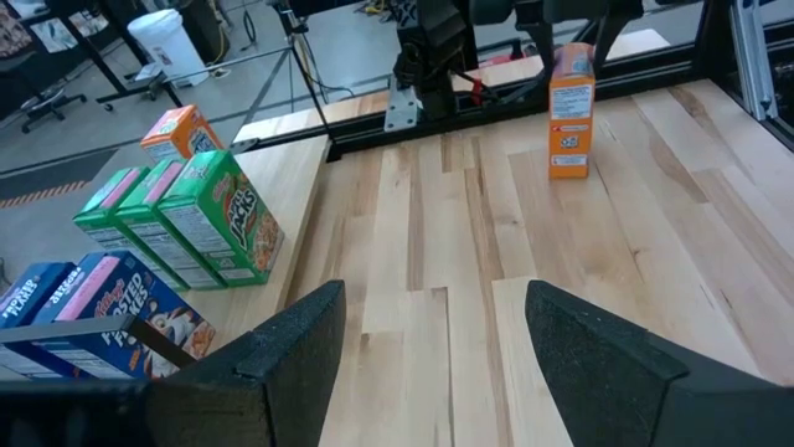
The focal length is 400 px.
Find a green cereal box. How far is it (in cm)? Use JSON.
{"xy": [214, 206], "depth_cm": 35.4}
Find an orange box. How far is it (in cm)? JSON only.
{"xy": [572, 86], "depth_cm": 38.9}
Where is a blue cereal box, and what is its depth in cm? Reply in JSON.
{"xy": [117, 289], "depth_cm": 29.4}
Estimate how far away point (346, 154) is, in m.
0.63
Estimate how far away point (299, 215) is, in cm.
48.3
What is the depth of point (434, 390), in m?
0.34
